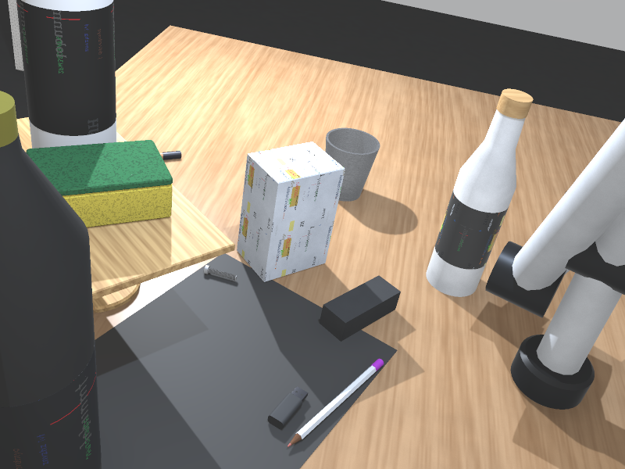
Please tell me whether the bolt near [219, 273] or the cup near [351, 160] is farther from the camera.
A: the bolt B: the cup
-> B
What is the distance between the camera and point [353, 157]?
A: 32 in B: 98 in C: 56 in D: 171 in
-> A
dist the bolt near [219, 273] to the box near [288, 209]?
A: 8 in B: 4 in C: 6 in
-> B
